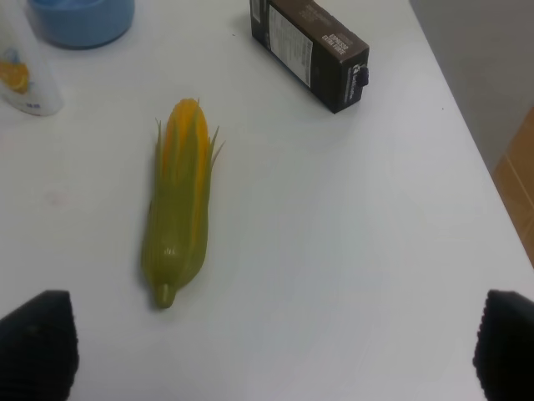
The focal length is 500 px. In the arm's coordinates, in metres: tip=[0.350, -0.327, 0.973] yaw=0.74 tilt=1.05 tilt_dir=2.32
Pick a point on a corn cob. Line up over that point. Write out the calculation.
Corn cob: at (177, 202)
Spot straight below the gripper: below the picture
Gap right in the picture ≈ -0.076 m
Gap up in the picture ≈ 0.186 m
Picture right, in the arm's axes = (cos(yaw), sin(yaw)) = (cos(0.74), sin(0.74)) = (0.738, 0.674)
Picture up, in the arm's axes = (-sin(yaw), cos(yaw)) = (-0.674, 0.738)
Move = gap right * picture right + gap up * picture up = -0.076 * (0.738, 0.674) + 0.186 * (-0.674, 0.738) = (-0.181, 0.086) m
New position = tip + move = (0.350, -0.327) + (-0.181, 0.086) = (0.169, -0.241) m
Length of the move = sqrt((-0.181)^2 + 0.086^2) = 0.200 m
Already lined up (within 0.02 m)? 0.200 >= 0.02, so no
